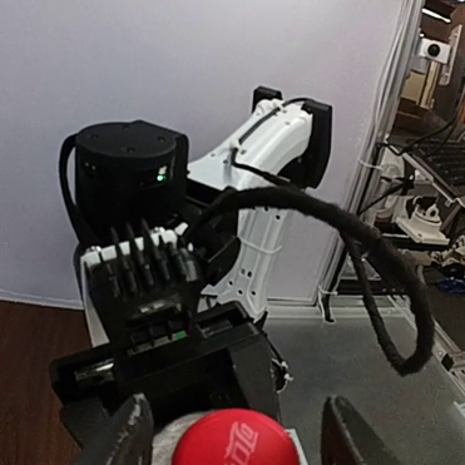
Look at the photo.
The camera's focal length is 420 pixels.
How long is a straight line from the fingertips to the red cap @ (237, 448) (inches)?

The gap from the gripper tips to the red cap @ (237, 448) is around 0.4 in.

